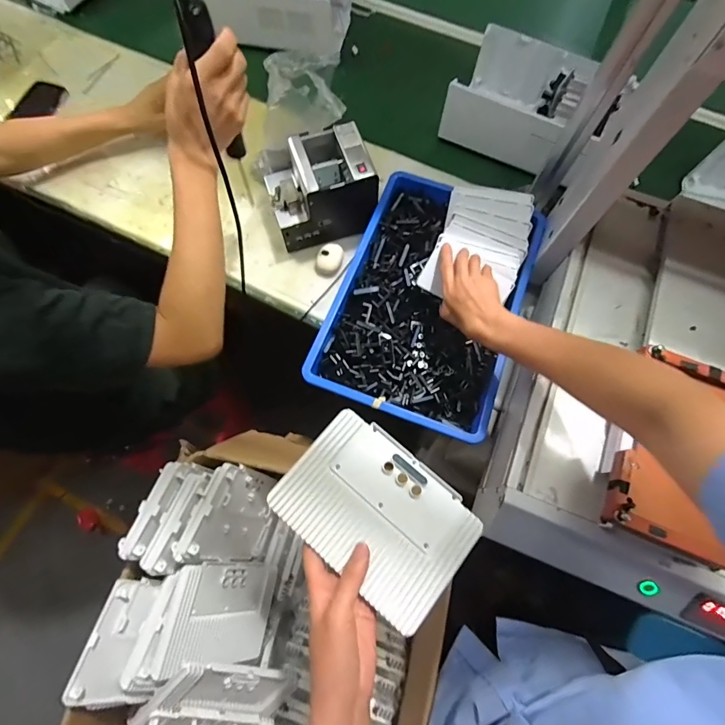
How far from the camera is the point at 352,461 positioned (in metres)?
0.424

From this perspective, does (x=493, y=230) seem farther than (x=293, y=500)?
Yes

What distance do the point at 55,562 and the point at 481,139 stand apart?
2.066 meters

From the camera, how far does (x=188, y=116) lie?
50.1 cm

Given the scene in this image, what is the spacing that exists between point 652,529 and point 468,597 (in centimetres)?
50.0

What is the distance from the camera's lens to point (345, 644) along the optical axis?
34.0cm

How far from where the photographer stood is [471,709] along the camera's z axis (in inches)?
16.37

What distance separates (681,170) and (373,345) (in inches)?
28.57

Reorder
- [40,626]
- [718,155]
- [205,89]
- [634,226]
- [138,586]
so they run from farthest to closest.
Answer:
[40,626]
[718,155]
[634,226]
[138,586]
[205,89]

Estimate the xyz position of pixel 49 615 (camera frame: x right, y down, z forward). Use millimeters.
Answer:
(-1195, 966, 1524)

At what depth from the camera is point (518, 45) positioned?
0.800 m

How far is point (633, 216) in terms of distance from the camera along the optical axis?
2.060 ft

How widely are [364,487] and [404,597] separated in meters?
0.109

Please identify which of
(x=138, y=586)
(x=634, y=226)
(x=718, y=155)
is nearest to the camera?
(x=138, y=586)

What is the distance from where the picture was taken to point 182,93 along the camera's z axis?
1.609ft

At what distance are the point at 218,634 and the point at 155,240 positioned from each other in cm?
69.3

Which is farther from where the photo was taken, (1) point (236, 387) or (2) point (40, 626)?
(2) point (40, 626)

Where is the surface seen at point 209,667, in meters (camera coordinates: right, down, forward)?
(-0.198, 0.393, 0.515)

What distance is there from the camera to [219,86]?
1.581 ft

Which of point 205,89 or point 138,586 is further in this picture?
point 138,586

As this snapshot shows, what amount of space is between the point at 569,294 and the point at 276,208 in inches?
19.69

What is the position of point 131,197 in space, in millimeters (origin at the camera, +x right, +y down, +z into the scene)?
(-464, -332, 800)

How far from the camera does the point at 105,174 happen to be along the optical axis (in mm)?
805
